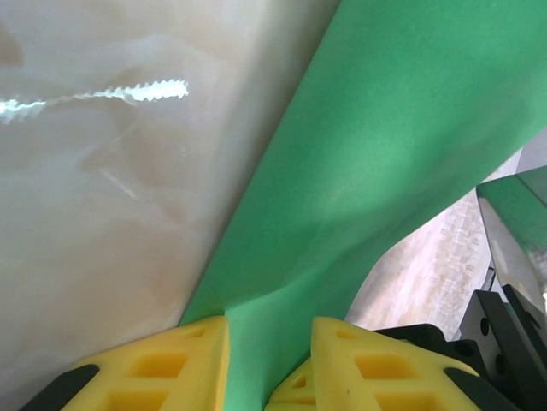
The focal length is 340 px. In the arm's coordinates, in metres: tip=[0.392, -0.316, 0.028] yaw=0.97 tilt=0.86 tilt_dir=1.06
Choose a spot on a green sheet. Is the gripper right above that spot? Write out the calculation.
Green sheet: at (420, 93)
Spot straight below the gripper: (252, 319)
Offset right in the picture ≈ 0.052 m
Offset up in the picture ≈ 0.061 m
Picture right, in the arm's axes = (cos(yaw), sin(yaw)) = (cos(0.97), sin(0.97)) = (0.565, 0.825)
Picture up, in the arm's axes = (-sin(yaw), cos(yaw)) = (-0.825, 0.565)
Move = offset right * picture right + offset up * picture up = 0.052 * (0.565, 0.825) + 0.061 * (-0.825, 0.565) = (-0.021, 0.077) m
Goal = tip + move = (0.392, -0.316) + (-0.021, 0.077) = (0.371, -0.239) m
Length of the move = sqrt((-0.021)^2 + 0.077^2) = 0.080 m
Lined up (within 0.02 m)? 0.080 >= 0.02, so no
